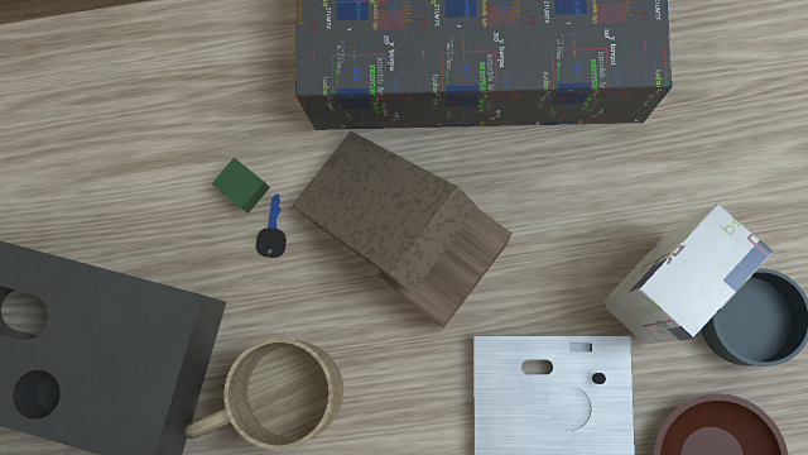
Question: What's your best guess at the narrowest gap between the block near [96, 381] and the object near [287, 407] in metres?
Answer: 0.007

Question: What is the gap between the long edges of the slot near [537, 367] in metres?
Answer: 0.011

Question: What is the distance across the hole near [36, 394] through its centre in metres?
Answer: 0.033

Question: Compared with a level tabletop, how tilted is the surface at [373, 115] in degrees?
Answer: 90

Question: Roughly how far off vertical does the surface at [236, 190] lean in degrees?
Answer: 90

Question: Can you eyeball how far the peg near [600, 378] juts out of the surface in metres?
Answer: 0.010

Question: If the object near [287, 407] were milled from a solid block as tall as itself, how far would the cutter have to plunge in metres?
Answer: 0.058

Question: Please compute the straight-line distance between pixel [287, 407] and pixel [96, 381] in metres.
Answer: 0.135

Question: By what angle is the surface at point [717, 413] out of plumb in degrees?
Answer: 50

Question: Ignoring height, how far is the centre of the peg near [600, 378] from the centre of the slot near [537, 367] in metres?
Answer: 0.043

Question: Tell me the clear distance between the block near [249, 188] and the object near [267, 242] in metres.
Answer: 0.007

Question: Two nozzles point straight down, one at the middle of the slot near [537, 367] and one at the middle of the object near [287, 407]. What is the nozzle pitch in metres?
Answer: 0.177

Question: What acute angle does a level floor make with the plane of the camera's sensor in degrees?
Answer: 9

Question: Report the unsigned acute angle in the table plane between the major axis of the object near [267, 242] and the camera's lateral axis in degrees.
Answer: 83

